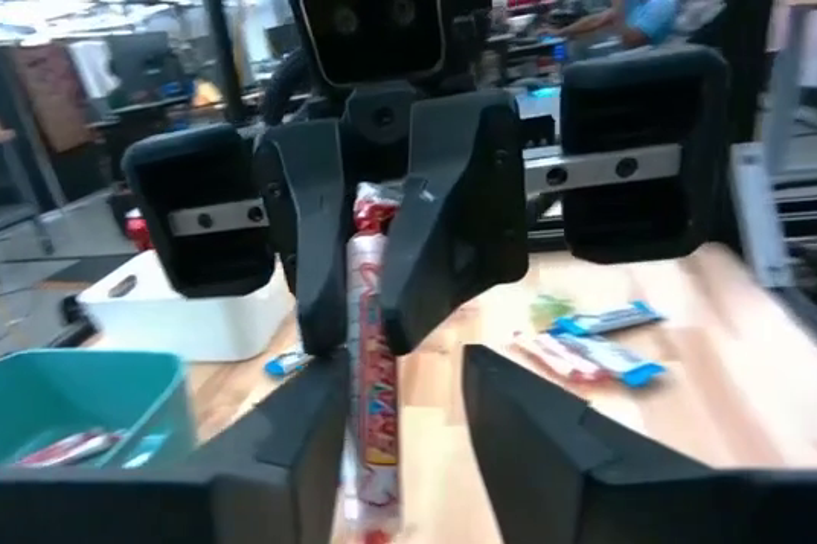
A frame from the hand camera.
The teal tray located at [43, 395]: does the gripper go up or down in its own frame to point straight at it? Down
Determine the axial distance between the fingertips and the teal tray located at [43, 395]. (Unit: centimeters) About 26.4 cm
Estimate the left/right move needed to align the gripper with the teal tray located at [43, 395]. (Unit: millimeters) 284 mm to the left
